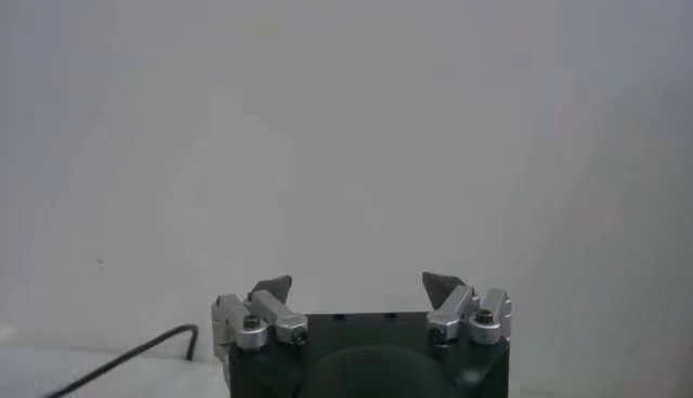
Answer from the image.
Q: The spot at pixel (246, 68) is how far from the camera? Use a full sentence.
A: The spot at pixel (246, 68) appears at a camera distance of 14.6 in.
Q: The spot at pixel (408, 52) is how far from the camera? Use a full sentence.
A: The spot at pixel (408, 52) appears at a camera distance of 14.3 in.
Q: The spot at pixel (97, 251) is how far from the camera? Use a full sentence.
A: The spot at pixel (97, 251) appears at a camera distance of 16.4 in.
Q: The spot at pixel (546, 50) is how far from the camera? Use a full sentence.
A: The spot at pixel (546, 50) appears at a camera distance of 14.1 in.
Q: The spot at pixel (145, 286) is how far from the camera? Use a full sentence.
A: The spot at pixel (145, 286) appears at a camera distance of 16.6 in.
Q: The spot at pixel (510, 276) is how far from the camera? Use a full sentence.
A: The spot at pixel (510, 276) appears at a camera distance of 15.7 in.
